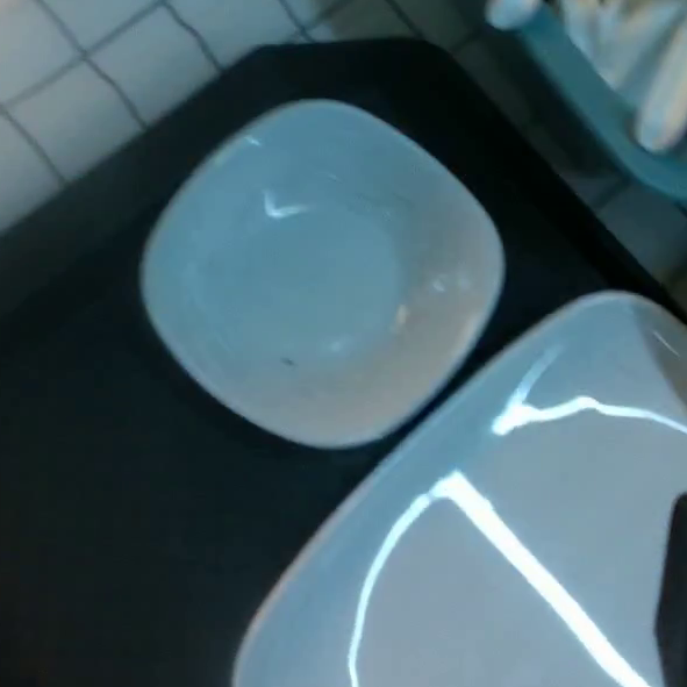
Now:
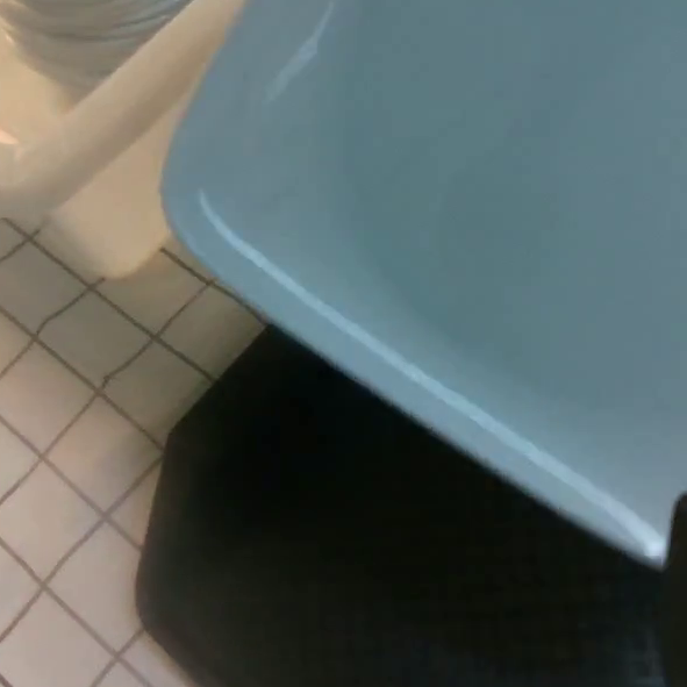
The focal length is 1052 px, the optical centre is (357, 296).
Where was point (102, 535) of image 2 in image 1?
out of view
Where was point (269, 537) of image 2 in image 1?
[5, 457]
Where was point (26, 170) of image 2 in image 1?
out of view
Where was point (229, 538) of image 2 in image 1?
out of view
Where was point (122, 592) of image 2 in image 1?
out of view
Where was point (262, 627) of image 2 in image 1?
out of view
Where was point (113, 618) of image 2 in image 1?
out of view
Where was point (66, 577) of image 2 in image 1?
out of view
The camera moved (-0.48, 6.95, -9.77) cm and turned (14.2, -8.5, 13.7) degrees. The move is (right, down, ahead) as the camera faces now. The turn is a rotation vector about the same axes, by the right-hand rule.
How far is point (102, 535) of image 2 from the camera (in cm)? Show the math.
Match in image 1: out of view, so can't triangulate
Depth by eye ≈ 48.3 cm
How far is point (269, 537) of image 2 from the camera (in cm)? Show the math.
Match in image 1: (5, 457)
Lens distortion: small
With the camera's turn undone = (5, 457) rotated by (-14.2, 8.5, -13.7) degrees = (231, 793)
Shift in y = 793 - 537 = 256 px
Pixels from centre = 793 - 296 = 497 px
Depth = (focal length · move down - pixels from centre · move ahead) / shift = (1052 · 6.95 - 497 · (-9.77)) / 256 = (7311.4 - (-4855.69)) / 256 = 12167.09 / 256 = 47.5 cm
